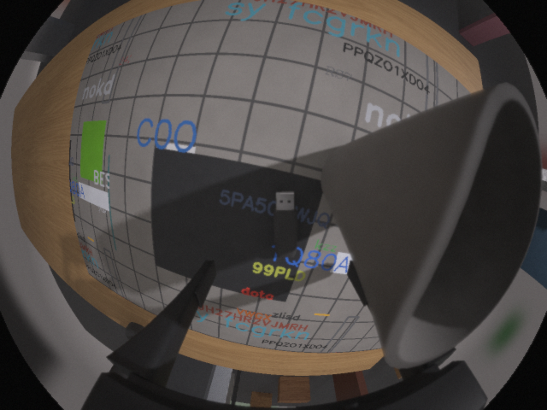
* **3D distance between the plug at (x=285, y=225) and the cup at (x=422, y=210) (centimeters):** 10.8
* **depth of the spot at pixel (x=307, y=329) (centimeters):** 17.0
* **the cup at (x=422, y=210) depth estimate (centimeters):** 1.8
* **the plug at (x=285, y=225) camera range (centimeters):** 12.5
